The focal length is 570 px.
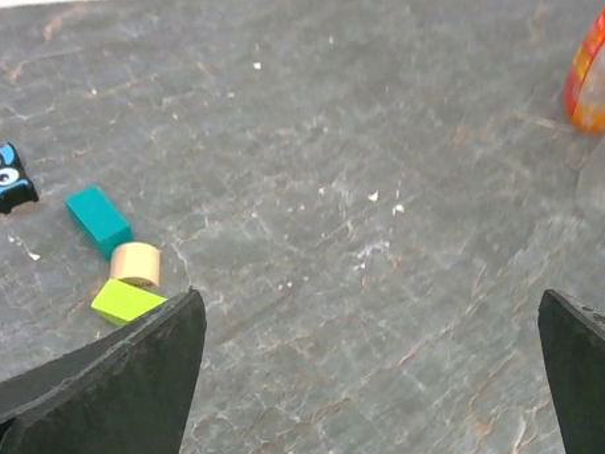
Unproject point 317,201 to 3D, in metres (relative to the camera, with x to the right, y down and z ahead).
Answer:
(0.015, -0.022, 0.495)

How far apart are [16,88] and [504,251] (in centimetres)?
45.8

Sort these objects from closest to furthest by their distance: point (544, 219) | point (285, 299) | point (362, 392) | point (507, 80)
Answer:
point (362, 392), point (285, 299), point (544, 219), point (507, 80)

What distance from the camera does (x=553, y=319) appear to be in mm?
131

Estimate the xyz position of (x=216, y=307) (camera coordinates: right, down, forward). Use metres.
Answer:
(-0.060, 0.058, 0.425)

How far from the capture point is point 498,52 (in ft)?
2.170

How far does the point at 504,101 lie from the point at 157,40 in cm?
37.1

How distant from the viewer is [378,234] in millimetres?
476

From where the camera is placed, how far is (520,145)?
56.2 cm

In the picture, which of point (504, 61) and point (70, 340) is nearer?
point (70, 340)

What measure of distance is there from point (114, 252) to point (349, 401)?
0.200 m

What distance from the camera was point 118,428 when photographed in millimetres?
104

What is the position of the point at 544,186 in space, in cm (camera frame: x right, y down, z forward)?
(23.4, -3.9, 52.8)

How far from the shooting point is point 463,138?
1.838 ft

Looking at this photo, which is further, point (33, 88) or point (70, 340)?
point (33, 88)

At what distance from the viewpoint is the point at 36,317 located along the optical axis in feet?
1.352

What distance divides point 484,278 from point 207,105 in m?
0.302

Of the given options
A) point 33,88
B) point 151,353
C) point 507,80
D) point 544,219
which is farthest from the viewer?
point 507,80

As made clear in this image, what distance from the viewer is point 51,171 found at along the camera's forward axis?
1.618 feet

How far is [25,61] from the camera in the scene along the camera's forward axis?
575mm

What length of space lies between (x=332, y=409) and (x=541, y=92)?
0.443m

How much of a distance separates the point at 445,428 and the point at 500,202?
0.736 feet

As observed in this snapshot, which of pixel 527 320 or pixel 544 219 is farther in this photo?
pixel 544 219
